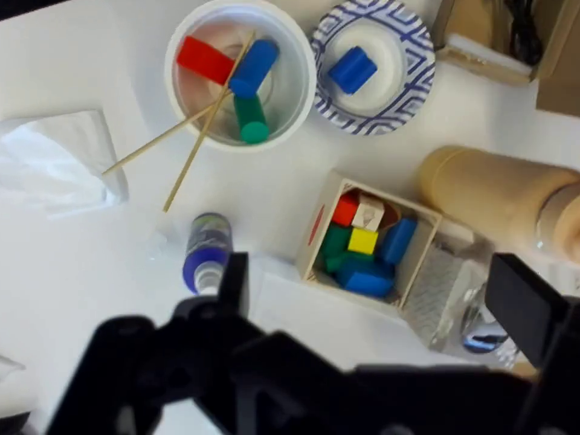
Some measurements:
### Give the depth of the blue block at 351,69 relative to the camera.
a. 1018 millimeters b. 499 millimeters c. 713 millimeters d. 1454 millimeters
b.

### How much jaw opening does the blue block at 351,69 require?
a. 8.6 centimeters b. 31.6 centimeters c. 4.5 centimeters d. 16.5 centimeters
c.

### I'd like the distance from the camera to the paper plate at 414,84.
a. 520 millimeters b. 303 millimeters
a.

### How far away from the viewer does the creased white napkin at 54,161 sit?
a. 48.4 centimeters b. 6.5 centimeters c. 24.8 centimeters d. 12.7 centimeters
a.

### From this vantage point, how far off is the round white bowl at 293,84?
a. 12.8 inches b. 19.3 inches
b.

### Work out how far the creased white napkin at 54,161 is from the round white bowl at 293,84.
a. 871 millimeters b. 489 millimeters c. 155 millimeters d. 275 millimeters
d.

